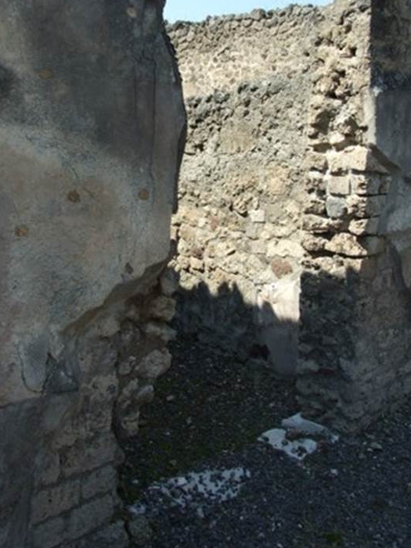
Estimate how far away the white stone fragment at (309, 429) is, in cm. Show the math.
Edge pixels: (285, 418), (333, 441)
Physical size ≈ 29.9 cm
Size in the image = √((333 - 285)² + (441 - 418)²) = 53 px
Focal length ≈ 730 px
Distance = focal length × physical size / size in the image = 730 × 29.9 / 53 = 411.8 cm
